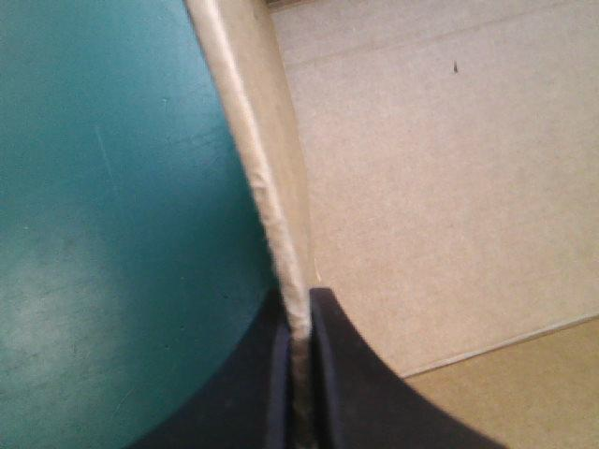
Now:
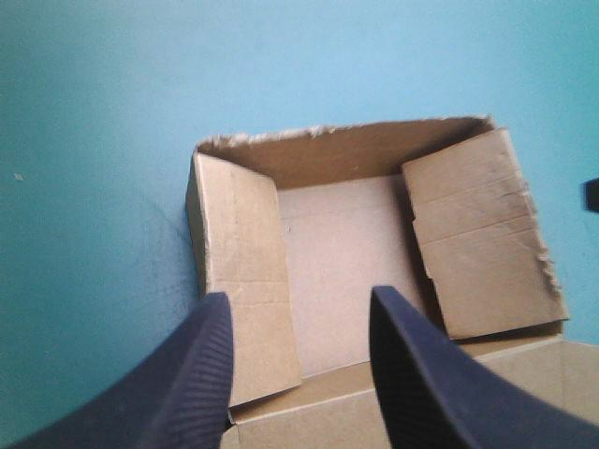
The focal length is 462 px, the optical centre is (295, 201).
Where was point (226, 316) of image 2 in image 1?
on the gripper
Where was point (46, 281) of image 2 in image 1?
[14, 129]
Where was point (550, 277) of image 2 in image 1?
out of view
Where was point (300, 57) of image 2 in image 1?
out of view
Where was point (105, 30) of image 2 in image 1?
out of view
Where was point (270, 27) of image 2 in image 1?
out of view
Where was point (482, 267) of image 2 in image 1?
out of view
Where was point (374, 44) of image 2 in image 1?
out of view
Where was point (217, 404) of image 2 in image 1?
on the gripper
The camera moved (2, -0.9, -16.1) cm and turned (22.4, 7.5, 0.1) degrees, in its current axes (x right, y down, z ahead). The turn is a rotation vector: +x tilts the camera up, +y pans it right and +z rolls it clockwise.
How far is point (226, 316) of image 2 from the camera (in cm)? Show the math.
Match in image 1: it moves with the camera, so can't triangulate
Estimated depth ≈ 10.9 cm
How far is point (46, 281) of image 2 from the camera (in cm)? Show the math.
Match in image 1: (14, 129)
Lens distortion: small
With the camera's turn undone = (14, 129) rotated by (-22.4, -7.5, -0.1) degrees = (-83, 315)
Parallax in x = -83 − 46 = -129 px
Pixels from centre = -83 − 295 = -378 px
Depth = (focal length × move right − pixels from centre × move ahead) / parallax = (462 × 2 − (-378) × (-16.1)) / (-129) = (924 − 6085.8) / (-129) = -5161.8 / (-129) = 40.0 cm
